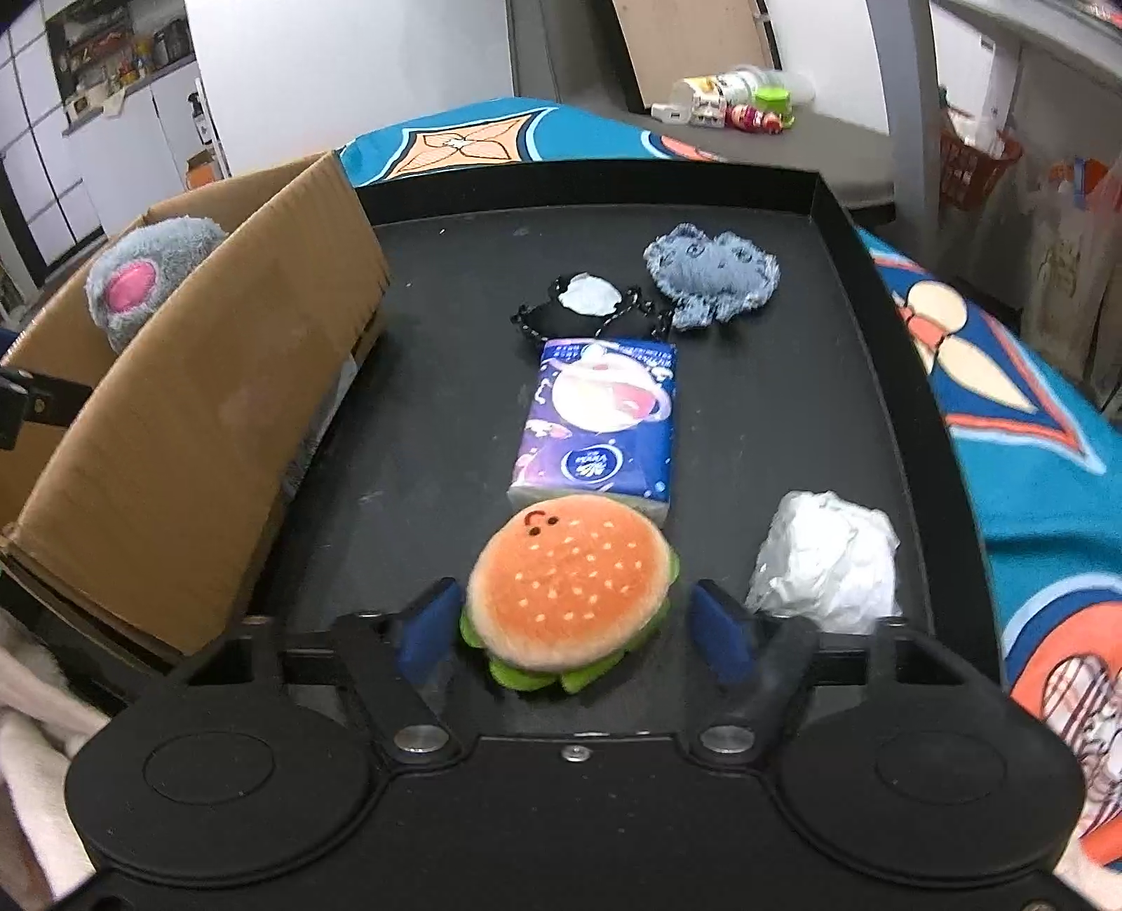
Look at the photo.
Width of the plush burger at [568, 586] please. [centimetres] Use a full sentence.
The width across the plush burger at [568, 586] works out to 5.2 cm.

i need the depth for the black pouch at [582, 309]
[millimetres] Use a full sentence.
The distance from the camera to the black pouch at [582, 309] is 217 mm.

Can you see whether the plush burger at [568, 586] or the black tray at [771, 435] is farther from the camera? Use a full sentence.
Of the plush burger at [568, 586] and the black tray at [771, 435], the one with the larger depth is the black tray.

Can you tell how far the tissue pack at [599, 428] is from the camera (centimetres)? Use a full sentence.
In camera coordinates, the tissue pack at [599, 428] has a depth of 17.3 cm.

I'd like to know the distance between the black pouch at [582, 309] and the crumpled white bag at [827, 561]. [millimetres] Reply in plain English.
Straight-line distance, the black pouch at [582, 309] to the crumpled white bag at [827, 561]: 142 mm.

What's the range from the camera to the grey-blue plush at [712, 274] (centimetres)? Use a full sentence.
The grey-blue plush at [712, 274] appears at a camera distance of 22.9 cm.

